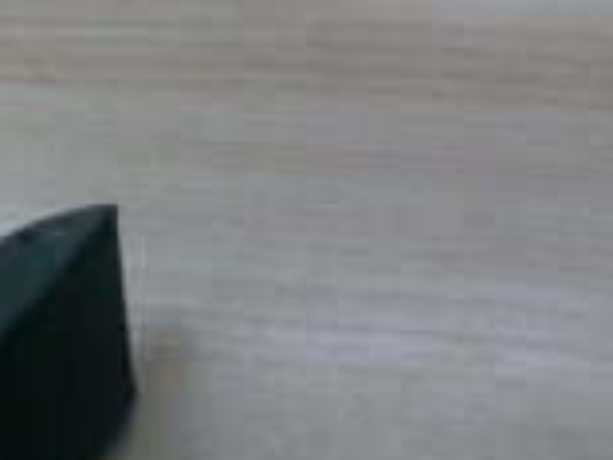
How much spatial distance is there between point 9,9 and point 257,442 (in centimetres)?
7.8

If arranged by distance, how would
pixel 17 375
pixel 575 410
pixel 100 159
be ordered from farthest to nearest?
1. pixel 100 159
2. pixel 575 410
3. pixel 17 375

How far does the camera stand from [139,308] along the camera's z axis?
0.362 ft

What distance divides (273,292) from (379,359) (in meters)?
0.02

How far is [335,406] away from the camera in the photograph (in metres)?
0.10

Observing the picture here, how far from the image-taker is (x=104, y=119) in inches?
4.88

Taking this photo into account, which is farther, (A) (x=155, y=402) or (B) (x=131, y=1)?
(B) (x=131, y=1)

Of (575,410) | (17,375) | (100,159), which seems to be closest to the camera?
(17,375)

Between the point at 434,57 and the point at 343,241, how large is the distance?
3.3 centimetres

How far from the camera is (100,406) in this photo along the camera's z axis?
0.290 feet

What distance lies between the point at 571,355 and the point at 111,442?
0.183 feet

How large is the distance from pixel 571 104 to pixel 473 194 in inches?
0.83

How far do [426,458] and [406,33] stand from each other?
0.206 ft

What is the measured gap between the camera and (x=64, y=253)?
7.9 cm

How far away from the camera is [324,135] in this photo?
0.12 meters

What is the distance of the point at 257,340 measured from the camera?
10.7 centimetres

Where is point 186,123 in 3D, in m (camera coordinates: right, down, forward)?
(-0.017, -0.015, 0.123)

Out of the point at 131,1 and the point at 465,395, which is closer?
the point at 465,395

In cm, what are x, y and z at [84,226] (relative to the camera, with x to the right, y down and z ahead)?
(-2.1, 0.0, 8.3)

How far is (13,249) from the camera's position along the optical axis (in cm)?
8.0

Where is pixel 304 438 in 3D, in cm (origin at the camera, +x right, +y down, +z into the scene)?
(0.0, 2.4, 10.1)

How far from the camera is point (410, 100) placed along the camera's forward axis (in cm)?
12.2
